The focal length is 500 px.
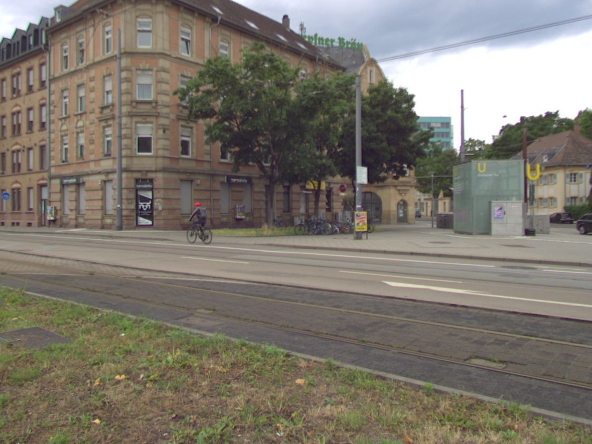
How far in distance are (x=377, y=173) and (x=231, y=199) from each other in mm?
11467

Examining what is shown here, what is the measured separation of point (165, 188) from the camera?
32817 millimetres

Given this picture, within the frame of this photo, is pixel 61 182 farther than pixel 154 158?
Yes

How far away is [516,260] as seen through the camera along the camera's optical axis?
15863 mm

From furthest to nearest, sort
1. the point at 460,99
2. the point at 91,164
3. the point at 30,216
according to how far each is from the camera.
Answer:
the point at 460,99
the point at 30,216
the point at 91,164

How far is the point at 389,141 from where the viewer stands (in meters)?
38.3

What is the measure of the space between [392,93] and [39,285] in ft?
109

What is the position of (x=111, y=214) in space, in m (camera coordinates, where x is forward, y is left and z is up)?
(33.78, 12.79, 0.49)

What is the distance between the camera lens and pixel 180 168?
3391cm

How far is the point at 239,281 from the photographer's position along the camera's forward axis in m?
10.2

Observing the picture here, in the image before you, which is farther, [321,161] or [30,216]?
[30,216]

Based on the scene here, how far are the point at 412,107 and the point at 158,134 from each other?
62.8 ft

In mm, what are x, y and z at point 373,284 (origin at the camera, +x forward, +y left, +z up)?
(10038, -1495, -1188)

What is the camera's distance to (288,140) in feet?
97.8

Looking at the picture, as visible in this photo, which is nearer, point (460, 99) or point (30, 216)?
point (30, 216)

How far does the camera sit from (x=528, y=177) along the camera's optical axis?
110 ft

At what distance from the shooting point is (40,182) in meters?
39.5

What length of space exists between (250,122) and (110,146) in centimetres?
1227

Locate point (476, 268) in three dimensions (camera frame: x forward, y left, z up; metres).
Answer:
(13.24, -4.59, -1.15)

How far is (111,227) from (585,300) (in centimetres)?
3046

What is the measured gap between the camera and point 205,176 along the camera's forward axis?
35947 millimetres

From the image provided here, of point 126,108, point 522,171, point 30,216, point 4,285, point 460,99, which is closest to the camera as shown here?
point 4,285

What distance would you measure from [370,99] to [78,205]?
77.4ft
